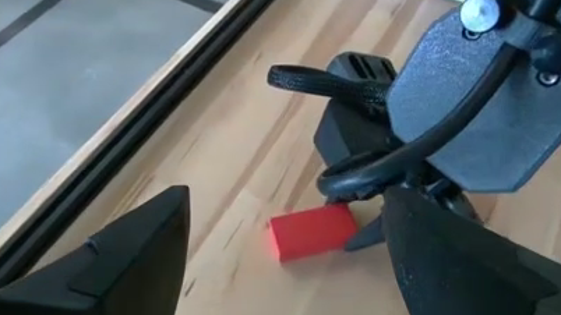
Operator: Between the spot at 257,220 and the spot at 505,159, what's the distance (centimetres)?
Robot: Just about 20.5 cm.
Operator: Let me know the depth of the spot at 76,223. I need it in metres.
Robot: Somewhere near 0.347 m.
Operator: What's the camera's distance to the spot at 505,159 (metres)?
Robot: Close to 0.186 m.
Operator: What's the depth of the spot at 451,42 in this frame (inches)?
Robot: Estimated at 7.0 in.
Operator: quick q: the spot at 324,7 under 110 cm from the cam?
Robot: yes
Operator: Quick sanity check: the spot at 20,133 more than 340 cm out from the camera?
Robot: no
